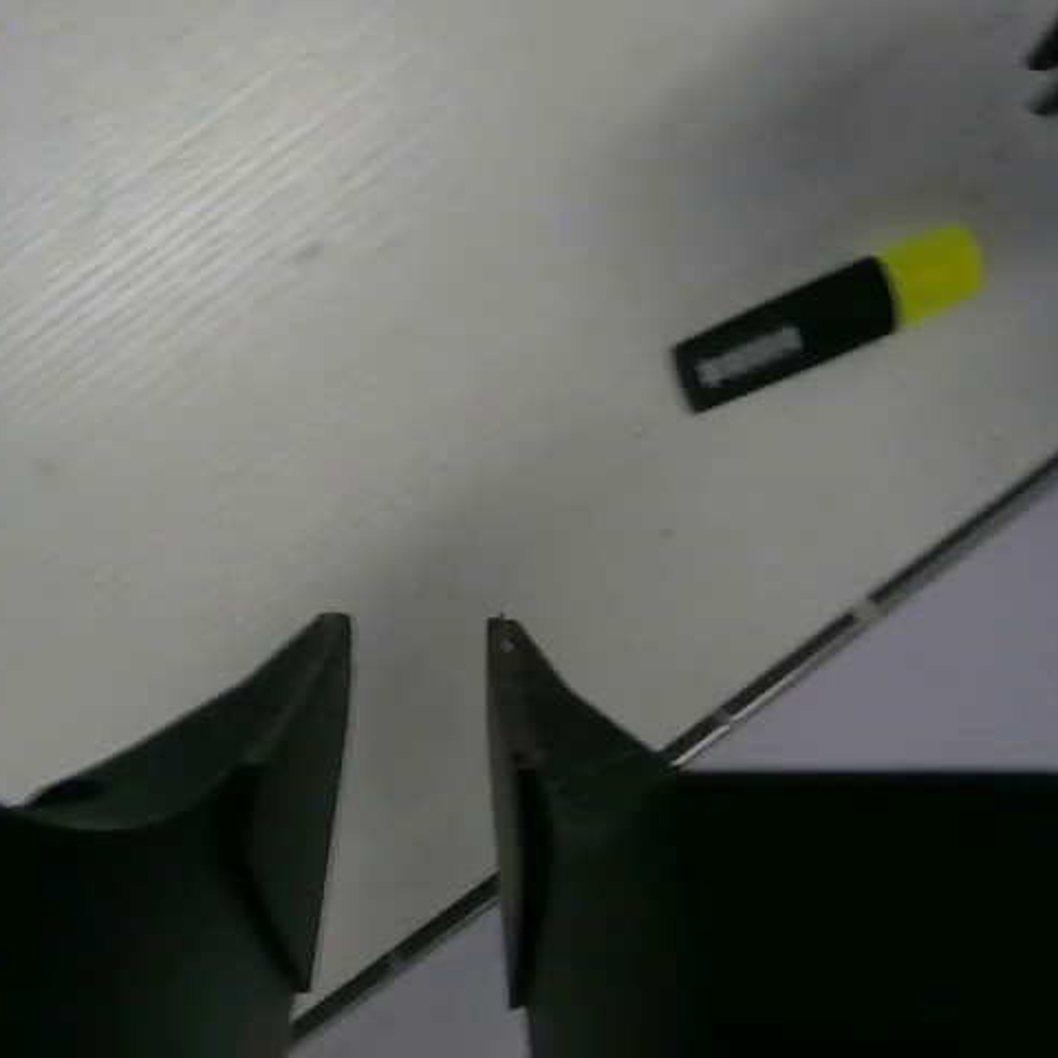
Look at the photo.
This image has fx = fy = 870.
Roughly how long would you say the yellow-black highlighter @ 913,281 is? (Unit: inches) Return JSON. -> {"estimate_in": 4.2}
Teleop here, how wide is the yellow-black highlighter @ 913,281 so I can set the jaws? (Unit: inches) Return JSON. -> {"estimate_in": 1.0}
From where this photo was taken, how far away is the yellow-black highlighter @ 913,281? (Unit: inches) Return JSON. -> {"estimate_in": 11.0}
